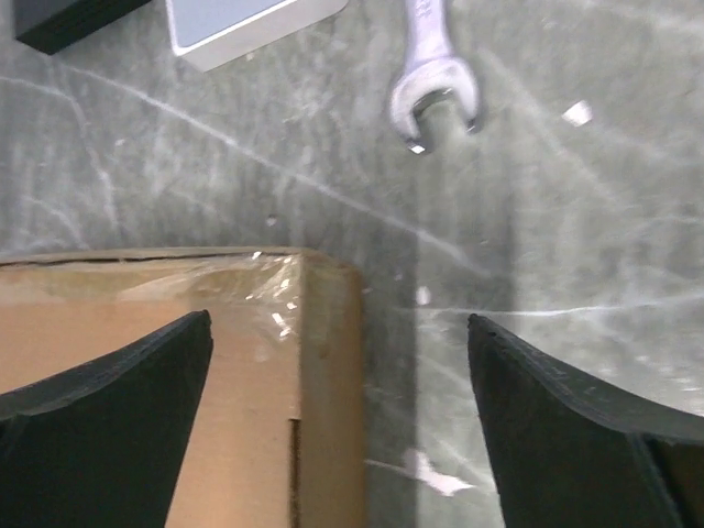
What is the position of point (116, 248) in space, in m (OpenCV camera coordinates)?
(-0.153, -0.010, 0.308)

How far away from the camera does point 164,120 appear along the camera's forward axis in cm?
29.9

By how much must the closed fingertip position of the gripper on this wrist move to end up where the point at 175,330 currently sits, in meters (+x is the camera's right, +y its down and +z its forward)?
(-0.041, -0.001, -0.026)

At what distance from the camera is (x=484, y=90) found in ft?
0.733

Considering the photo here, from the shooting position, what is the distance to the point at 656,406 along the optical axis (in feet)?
0.259

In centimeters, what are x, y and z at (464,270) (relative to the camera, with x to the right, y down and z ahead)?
(5.3, 0.3, 22.2)

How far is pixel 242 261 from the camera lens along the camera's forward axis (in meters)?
0.188

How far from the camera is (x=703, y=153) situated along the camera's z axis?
0.189 meters

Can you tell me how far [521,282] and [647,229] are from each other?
5.4 cm

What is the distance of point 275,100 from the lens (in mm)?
268

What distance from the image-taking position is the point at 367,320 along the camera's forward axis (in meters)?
0.238

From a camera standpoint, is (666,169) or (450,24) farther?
(450,24)

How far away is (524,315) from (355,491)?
11.4cm

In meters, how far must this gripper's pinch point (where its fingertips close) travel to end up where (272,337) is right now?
0.044

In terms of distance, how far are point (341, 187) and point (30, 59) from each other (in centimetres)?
28.1

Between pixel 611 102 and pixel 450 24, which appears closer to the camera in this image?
pixel 611 102

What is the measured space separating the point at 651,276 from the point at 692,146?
55 millimetres

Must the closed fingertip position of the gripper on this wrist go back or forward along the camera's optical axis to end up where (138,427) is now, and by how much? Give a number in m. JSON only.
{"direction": "back", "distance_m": 0.049}

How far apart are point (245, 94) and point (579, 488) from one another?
0.858 feet

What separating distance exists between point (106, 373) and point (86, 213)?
0.876 ft

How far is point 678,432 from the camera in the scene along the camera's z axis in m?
0.060

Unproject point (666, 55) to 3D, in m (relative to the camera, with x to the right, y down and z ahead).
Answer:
(0.131, -0.087, 0.196)

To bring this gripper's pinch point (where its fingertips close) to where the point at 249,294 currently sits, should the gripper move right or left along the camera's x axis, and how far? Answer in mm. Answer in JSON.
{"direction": "left", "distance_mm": 36}

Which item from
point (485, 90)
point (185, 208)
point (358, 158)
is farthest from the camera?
point (185, 208)

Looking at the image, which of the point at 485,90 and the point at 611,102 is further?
the point at 485,90

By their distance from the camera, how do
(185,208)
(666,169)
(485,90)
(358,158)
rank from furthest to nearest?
(185,208)
(358,158)
(485,90)
(666,169)

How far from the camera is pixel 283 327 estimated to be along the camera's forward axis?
18.1cm
